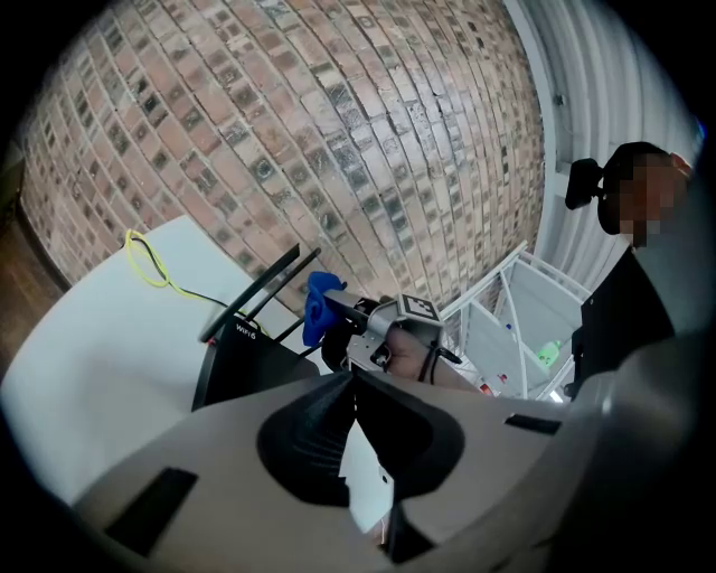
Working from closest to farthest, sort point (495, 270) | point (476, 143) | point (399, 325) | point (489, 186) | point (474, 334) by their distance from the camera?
1. point (399, 325)
2. point (476, 143)
3. point (489, 186)
4. point (495, 270)
5. point (474, 334)

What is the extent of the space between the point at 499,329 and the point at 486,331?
172 mm

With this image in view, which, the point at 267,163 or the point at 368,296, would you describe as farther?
the point at 368,296

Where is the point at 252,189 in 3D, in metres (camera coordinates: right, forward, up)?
(-0.253, 0.340, 0.230)

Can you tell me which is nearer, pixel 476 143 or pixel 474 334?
pixel 476 143

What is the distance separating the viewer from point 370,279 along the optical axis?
0.61 m

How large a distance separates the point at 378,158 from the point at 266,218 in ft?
1.12

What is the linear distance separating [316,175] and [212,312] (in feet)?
1.27

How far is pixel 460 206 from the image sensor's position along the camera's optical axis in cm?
57.3

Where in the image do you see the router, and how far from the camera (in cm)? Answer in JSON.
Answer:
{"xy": [248, 359], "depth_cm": 23.3}

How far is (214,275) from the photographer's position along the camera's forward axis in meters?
0.32

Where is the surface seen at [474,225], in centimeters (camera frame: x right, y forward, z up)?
(53.5, 65.5, 26.9)

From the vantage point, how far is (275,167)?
0.33 meters

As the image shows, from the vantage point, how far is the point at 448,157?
0.45 metres

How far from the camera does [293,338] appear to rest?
487 millimetres

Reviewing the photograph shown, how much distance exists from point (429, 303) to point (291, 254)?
215mm

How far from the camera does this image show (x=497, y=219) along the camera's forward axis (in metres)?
0.69

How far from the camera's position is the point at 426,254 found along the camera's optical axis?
2.112ft
